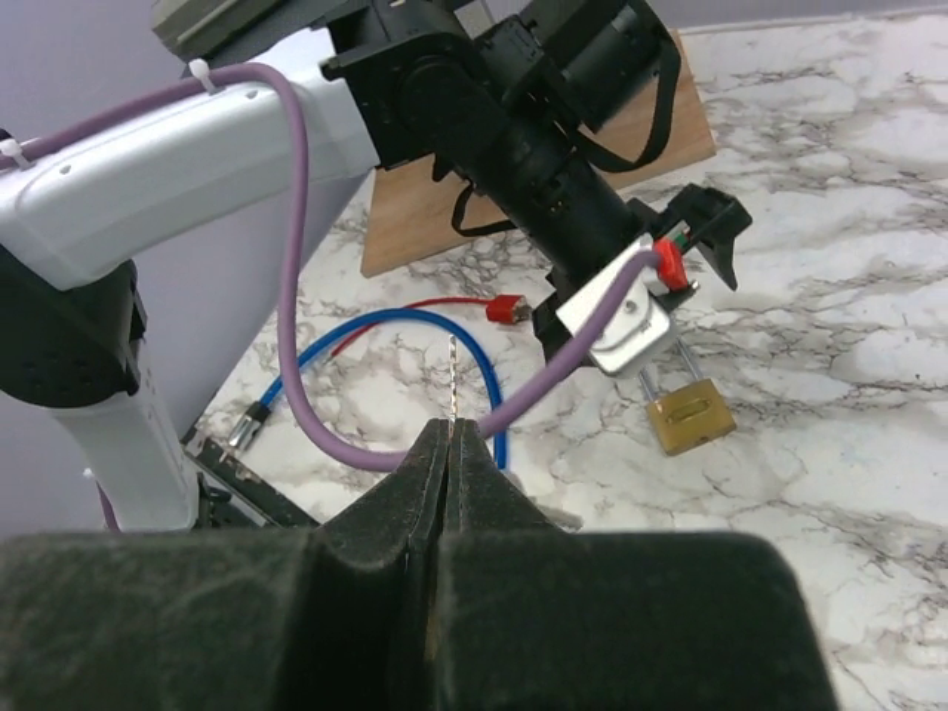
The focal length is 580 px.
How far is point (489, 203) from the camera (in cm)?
70.0
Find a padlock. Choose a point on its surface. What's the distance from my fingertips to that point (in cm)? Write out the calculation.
Where the fingertips would meet: pixel (454, 435), depth: about 14.9 cm
Padlock: pixel (689, 418), depth: about 45.7 cm
Forward = object depth - fingertip depth = 45.7 - 14.9 = 30.8 cm
Right of the fingertips: about 17.2 cm
Down from the fingertips: about 2.7 cm
Straight-line distance = sqrt(forward^2 + right^2 + down^2) = sqrt(30.8^2 + 17.2^2 + 2.7^2) = 35.4 cm
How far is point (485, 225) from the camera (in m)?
0.68
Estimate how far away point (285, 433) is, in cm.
69.0
